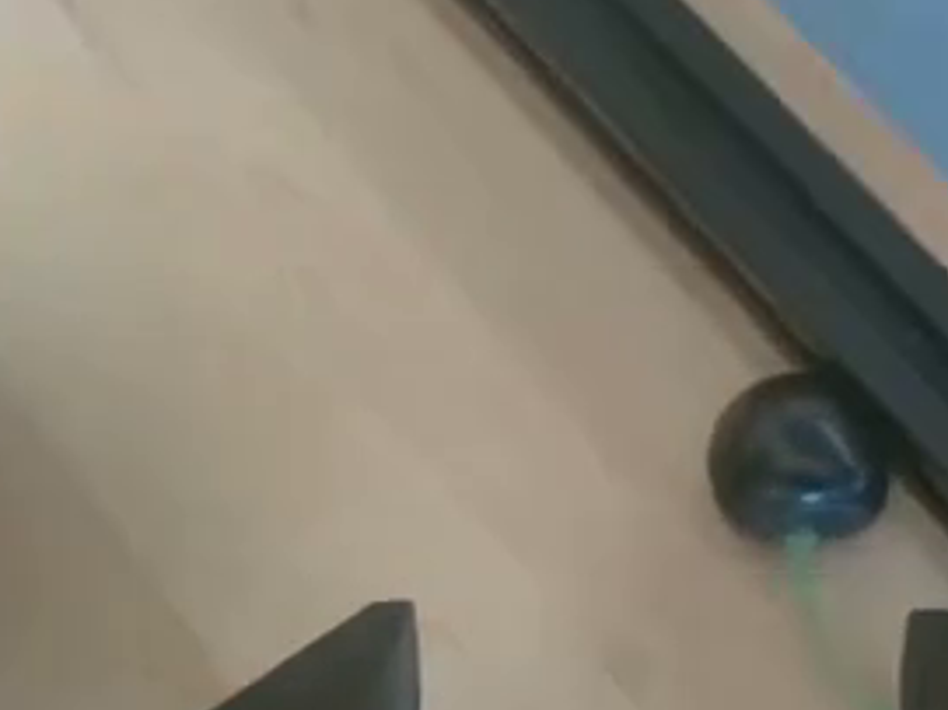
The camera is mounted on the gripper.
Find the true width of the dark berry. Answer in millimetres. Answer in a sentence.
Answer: Width-wise, the dark berry comes in at 25 millimetres.
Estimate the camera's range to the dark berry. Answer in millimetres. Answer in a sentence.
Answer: The dark berry has a depth from the camera of 157 millimetres.
